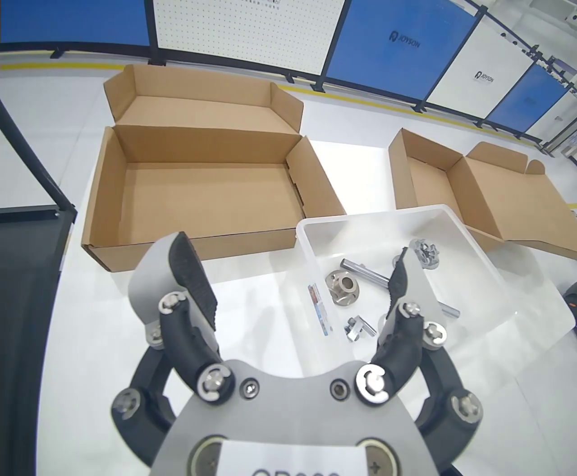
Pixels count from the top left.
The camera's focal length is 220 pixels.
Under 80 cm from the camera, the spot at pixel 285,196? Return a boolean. true
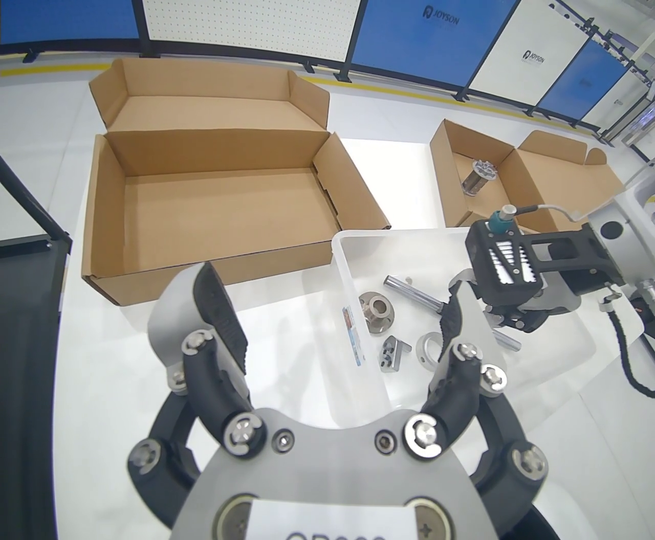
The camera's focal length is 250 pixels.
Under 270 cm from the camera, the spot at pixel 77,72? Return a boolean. true
